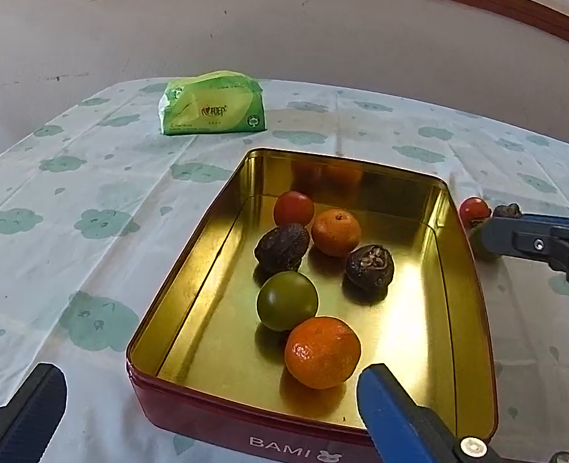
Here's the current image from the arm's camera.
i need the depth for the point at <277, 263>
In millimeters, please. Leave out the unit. 260
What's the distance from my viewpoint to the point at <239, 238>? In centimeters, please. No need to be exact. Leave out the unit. 30
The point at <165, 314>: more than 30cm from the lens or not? No.
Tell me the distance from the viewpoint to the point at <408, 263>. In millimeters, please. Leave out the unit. 297
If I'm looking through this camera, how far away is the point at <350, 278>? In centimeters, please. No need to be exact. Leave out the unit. 27
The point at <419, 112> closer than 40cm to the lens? No.
